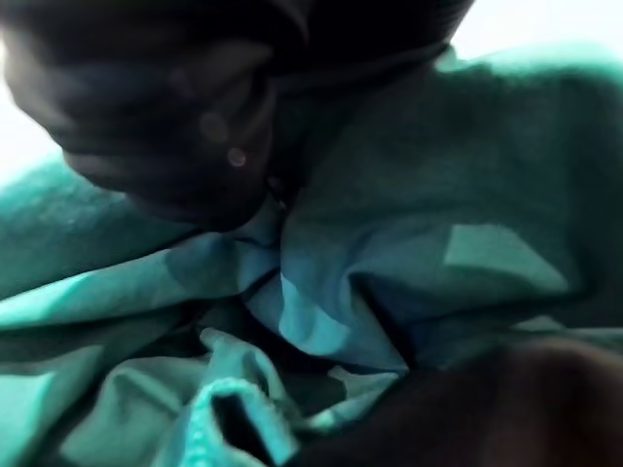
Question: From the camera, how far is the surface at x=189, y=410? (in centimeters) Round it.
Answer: 8 cm

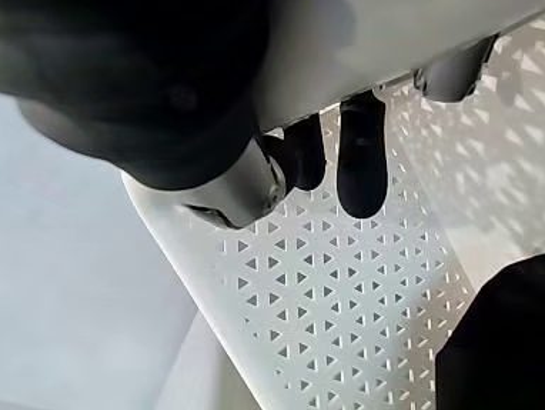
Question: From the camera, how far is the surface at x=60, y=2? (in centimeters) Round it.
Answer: 5 cm

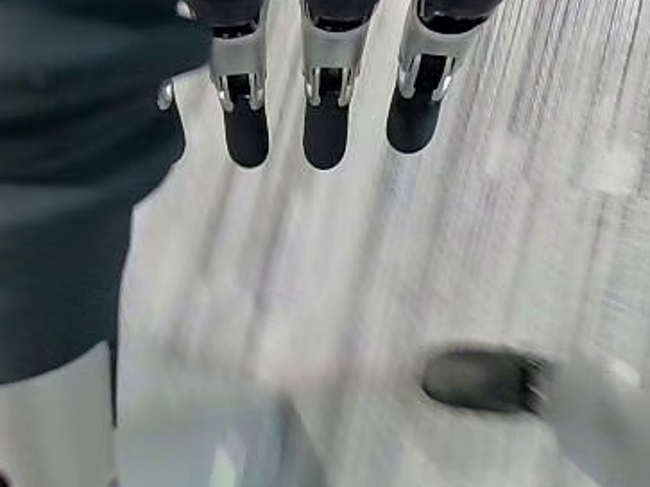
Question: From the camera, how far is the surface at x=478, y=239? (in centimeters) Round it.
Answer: 64 cm

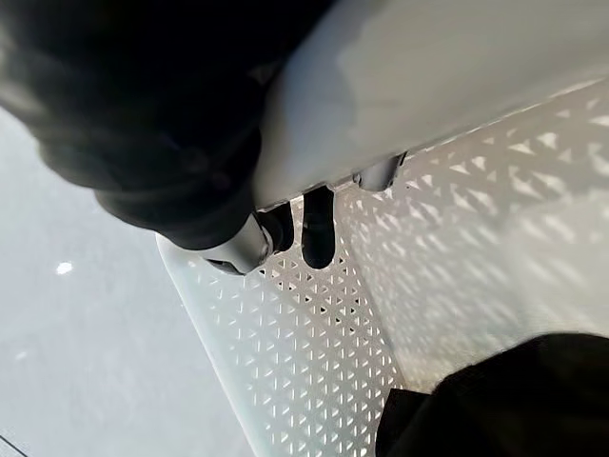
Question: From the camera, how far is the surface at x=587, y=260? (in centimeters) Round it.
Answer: 13 cm

